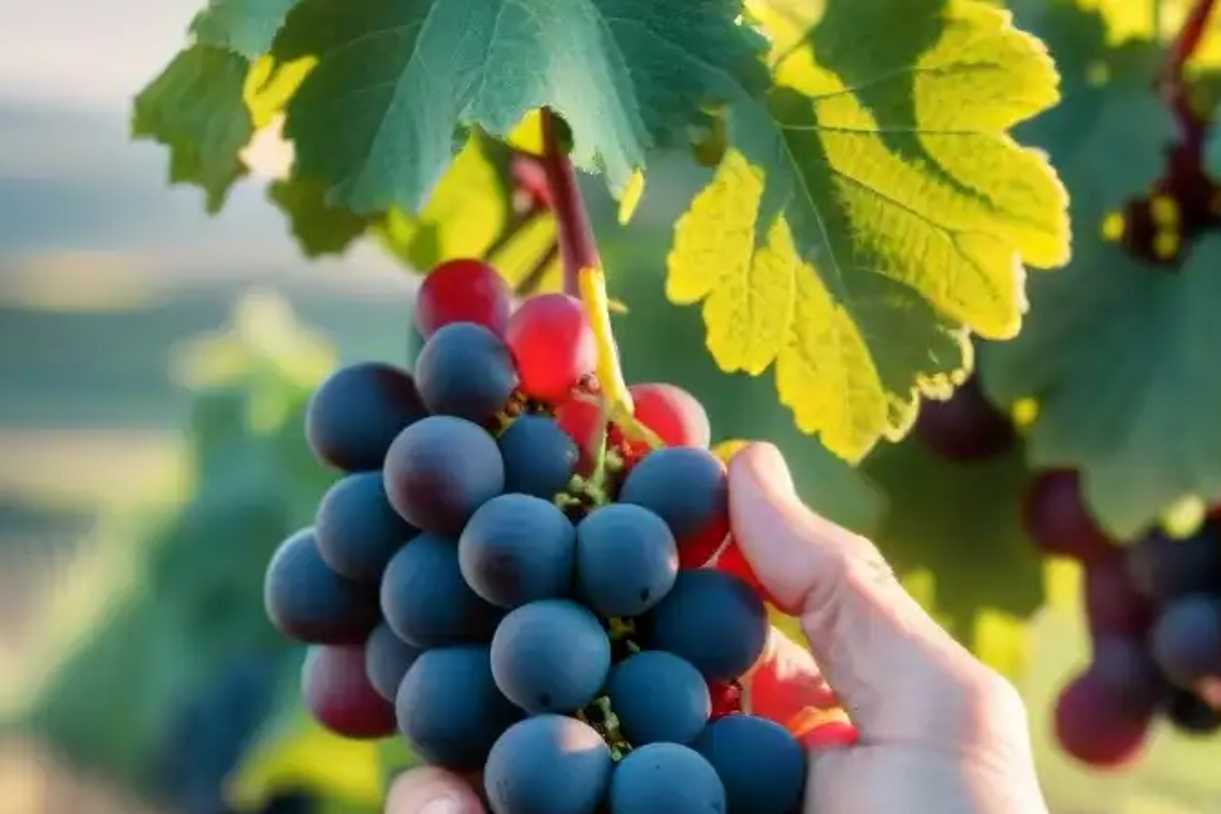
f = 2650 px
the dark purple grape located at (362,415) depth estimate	46 centimetres
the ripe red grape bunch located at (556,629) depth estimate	43 centimetres
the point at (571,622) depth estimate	43 centimetres
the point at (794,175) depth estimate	46 centimetres
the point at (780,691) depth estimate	48 centimetres
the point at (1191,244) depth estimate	60 centimetres
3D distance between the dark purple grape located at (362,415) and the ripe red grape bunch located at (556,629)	6 centimetres
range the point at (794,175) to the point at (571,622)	9 centimetres
